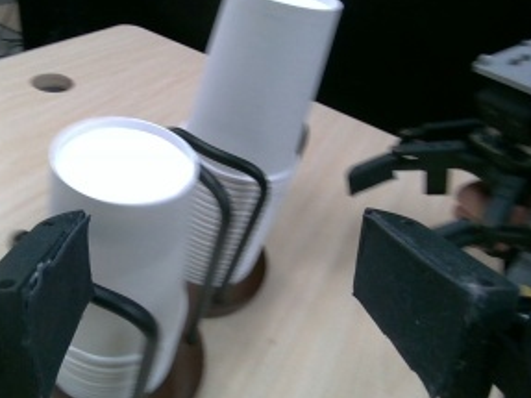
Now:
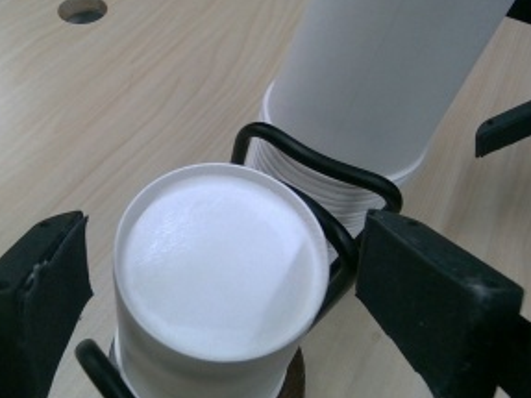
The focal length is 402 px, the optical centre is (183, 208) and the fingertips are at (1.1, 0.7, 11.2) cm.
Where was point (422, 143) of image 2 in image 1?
[288, 153]
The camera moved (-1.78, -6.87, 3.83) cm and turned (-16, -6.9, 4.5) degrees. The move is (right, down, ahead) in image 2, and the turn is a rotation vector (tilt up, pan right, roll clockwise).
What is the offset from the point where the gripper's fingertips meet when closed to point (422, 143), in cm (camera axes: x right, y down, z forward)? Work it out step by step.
Same point in image 1: (288, 153)
Lens distortion: small
Without the rotation = (288, 153) rotated by (16, 6.9, -4.5) degrees = (344, 14)
Shift in y = 14 - 143 = -129 px
Pixels from centre = 14 - 208 = -194 px
Depth = (focal length · move down - pixels from centre · move ahead) / shift = (402 · (-6.87) - (-194) · 3.83) / (-129) = (-2761.74 - (-743.02)) / (-129) = -2018.72 / (-129) = 15.6 cm
Right of the camera = (x - centre x) · depth / focal length = (422 - 183) · 15.6 / 402 = 9.3 cm
Down from the camera = (y - centre y) · depth / focal length = (143 - 208) · 15.6 / 402 = -2.5 cm
From the fingertips = (right, down, depth) - fingertips = (9.3, -2.5, 15.6) - (1.1, 0.7, 11.2) = (8.2, -3.2, 4.4) cm
Between the fingers? no
